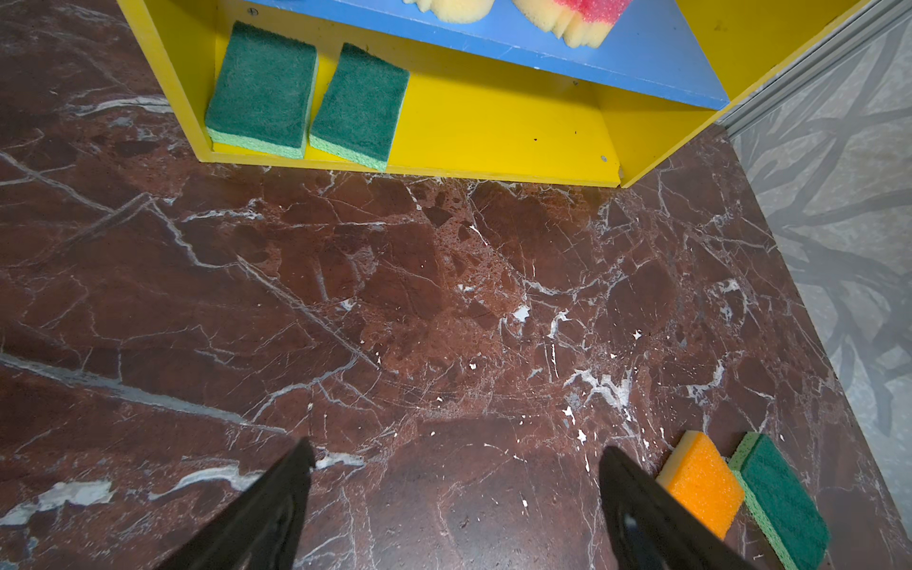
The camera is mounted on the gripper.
**Question:** Imagine someone sliding the blue board at (650, 58) over to the green sponge at (258, 115). Right or left, in the image?
Options: right | left
**Answer:** left

**Question:** Judging by the photo, is the orange sponge at (698, 479) left of the gripper fingertips or right of them?
Options: right | left
**Answer:** right

**Question:** Moving 50 centimetres along the pointing direction, do the gripper's fingertips overshoot the blue board at (650, 58)?
Options: No | Yes
**Answer:** Yes

**Question:** Gripper should avoid the orange sponge at (698, 479). Up or down in the image?
Options: down | up
**Answer:** up

**Question:** Using the orange sponge at (698, 479) as the origin, is the green sponge at (258, 115) up or down along the image's vertical axis?
Options: down | up
**Answer:** up

**Question:** Does a 19 centimetres forward stroke of the gripper leave the fingertips short of the green sponge at (258, 115)?
Options: No | Yes
**Answer:** Yes

